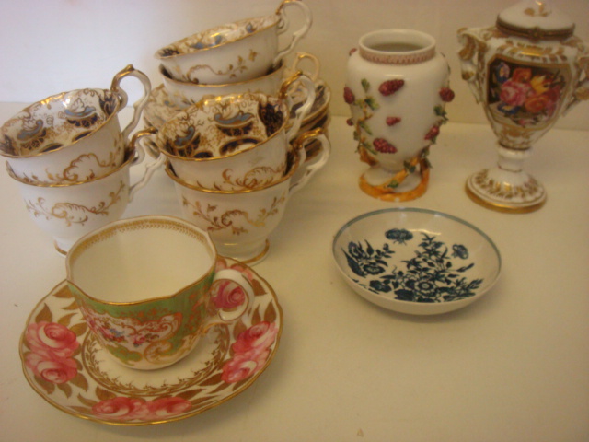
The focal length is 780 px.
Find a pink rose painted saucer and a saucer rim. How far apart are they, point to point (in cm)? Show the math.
Pink rose painted saucer: at (139, 389), depth ≈ 40.9 cm
Saucer rim: at (169, 419), depth ≈ 38.2 cm
Gap across the image ≈ 2.2 cm
Depth gap = 40.9 - 38.2 = 2.7 cm
Straight-line distance = sqrt(gap across the image^2 + depth gap^2) = sqrt(2.2^2 + 2.7^2) = 3.5 cm
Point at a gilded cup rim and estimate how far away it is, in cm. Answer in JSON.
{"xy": [113, 231], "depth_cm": 43.9}
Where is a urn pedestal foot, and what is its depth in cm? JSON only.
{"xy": [505, 191], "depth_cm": 55.2}
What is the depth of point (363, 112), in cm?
52.9
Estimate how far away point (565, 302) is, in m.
0.465
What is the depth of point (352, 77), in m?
0.525
